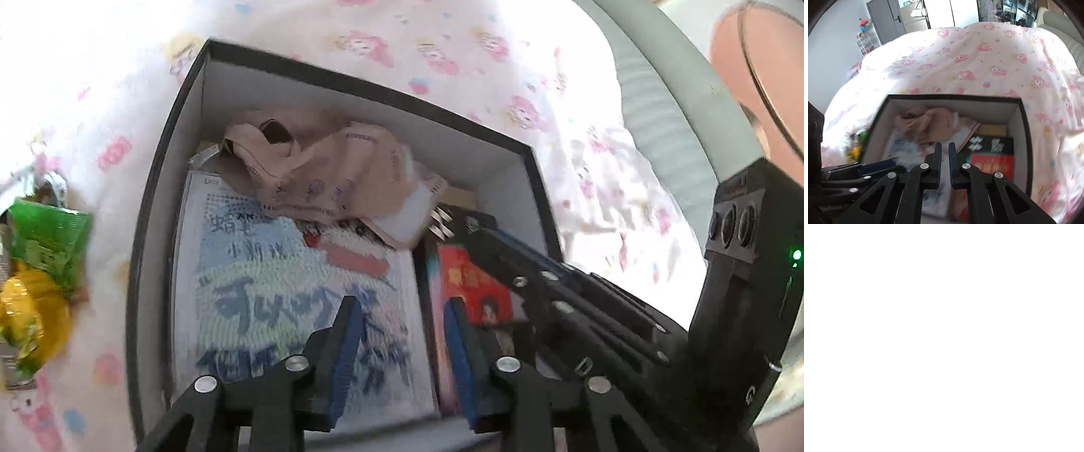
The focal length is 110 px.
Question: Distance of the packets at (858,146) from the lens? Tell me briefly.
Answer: Measured from the camera, the packets at (858,146) is 27.8cm away.

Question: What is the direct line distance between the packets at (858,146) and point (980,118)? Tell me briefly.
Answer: Point (980,118) lies at a distance from the packets at (858,146) of about 41.1cm.

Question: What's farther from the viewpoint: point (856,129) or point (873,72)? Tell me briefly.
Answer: Comparing how far point (856,129) and point (873,72) are from the camera, the farther is point (873,72).

